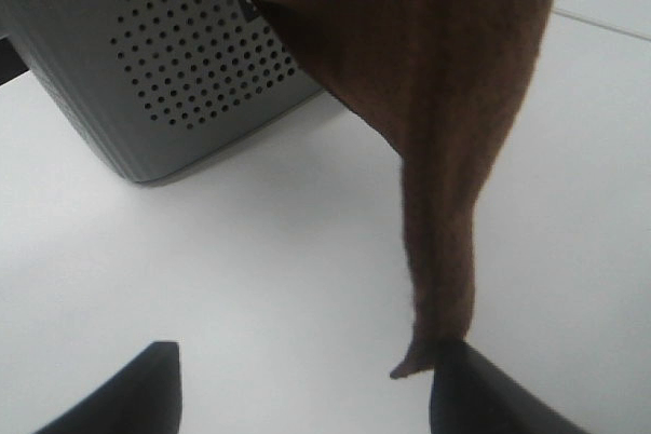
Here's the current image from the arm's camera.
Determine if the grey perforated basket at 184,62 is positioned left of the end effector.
Yes
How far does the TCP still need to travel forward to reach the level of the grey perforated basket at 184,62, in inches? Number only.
8.5
